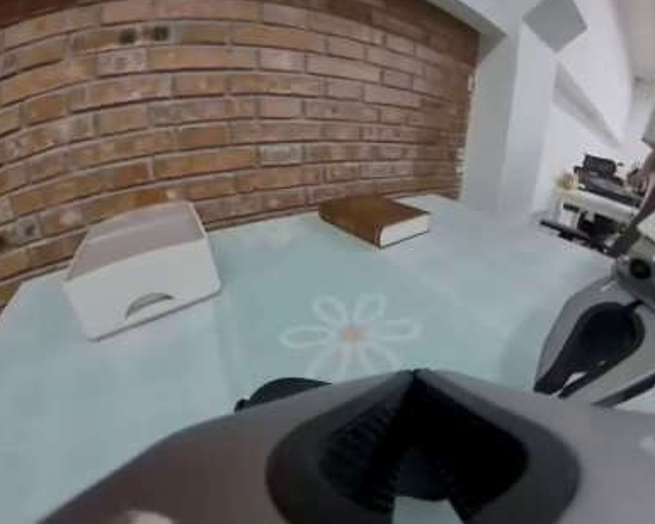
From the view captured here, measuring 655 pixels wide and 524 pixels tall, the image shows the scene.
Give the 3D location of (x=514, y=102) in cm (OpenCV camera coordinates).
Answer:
(65.6, -60.3, 67.7)

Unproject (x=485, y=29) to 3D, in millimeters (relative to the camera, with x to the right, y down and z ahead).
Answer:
(515, -867, 607)

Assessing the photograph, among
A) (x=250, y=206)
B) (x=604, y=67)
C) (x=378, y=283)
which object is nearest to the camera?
(x=378, y=283)

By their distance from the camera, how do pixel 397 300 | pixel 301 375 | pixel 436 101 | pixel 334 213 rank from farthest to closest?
pixel 436 101, pixel 334 213, pixel 397 300, pixel 301 375

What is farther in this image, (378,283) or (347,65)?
(347,65)

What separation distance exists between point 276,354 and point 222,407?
77mm

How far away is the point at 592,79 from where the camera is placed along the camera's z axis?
0.955m

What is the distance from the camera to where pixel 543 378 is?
12.9cm

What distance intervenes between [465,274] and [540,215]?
141.6cm

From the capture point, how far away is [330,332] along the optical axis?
0.299 meters

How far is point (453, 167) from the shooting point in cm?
93.4

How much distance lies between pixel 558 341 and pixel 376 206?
0.480m

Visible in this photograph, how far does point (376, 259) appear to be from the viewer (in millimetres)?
448

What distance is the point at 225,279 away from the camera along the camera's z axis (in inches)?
16.43

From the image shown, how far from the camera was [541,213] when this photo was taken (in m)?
1.228

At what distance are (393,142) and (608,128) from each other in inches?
121.54

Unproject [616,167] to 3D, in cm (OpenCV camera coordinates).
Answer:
(206.9, -70.9, 103.9)

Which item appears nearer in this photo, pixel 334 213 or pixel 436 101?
pixel 334 213

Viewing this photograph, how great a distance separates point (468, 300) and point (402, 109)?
699 mm

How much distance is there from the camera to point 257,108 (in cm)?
58.5

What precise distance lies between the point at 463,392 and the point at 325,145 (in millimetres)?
723

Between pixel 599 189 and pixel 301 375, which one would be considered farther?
pixel 599 189

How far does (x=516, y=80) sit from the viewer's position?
2.089ft
